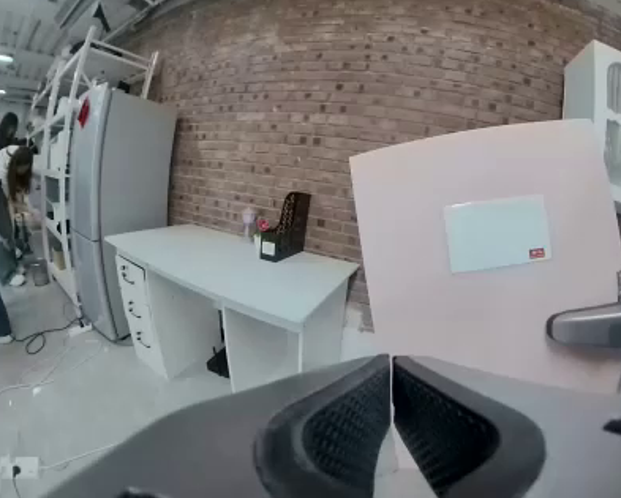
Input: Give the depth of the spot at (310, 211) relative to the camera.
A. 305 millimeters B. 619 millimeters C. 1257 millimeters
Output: C.
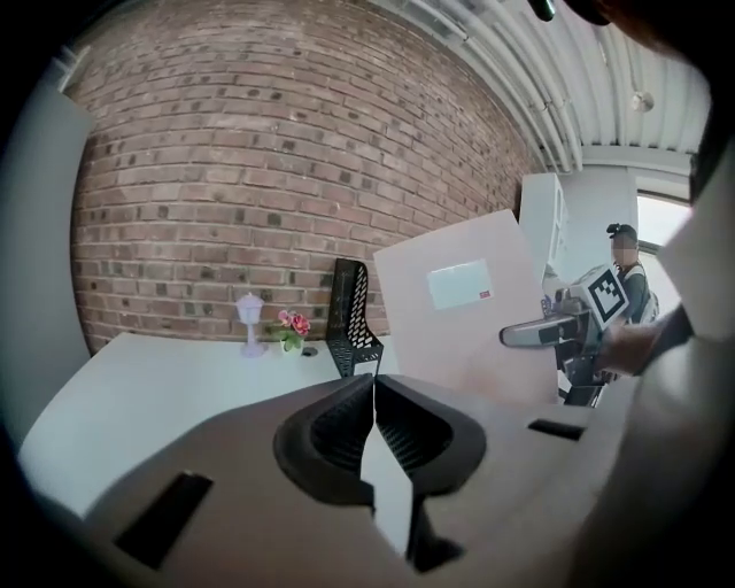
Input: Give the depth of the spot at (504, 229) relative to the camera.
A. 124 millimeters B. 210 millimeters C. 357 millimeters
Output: B.
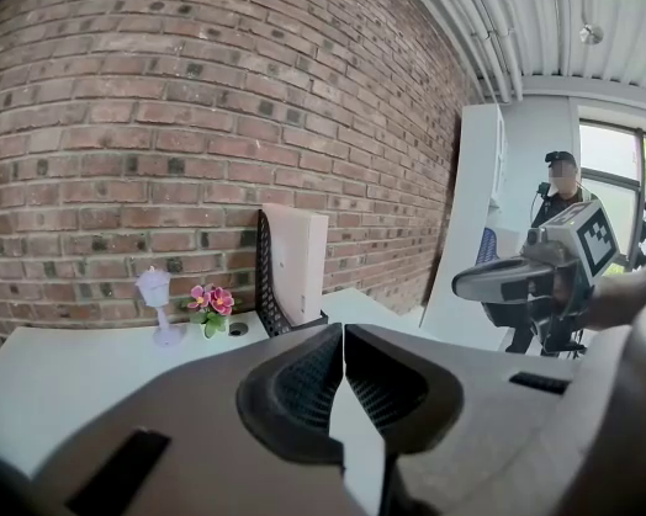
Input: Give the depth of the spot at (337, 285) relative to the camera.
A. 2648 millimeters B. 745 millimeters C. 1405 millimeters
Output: B.
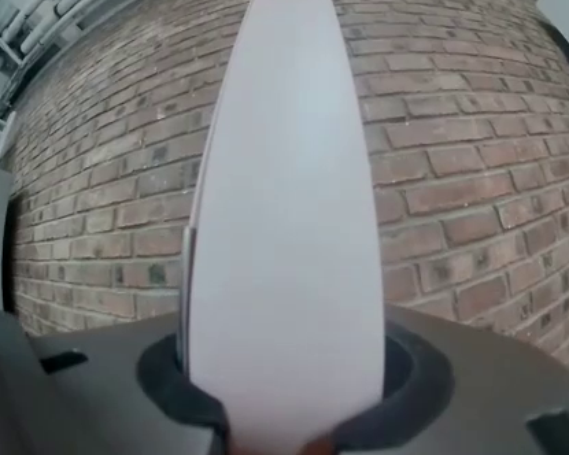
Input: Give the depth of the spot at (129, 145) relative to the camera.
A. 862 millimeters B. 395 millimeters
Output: B.
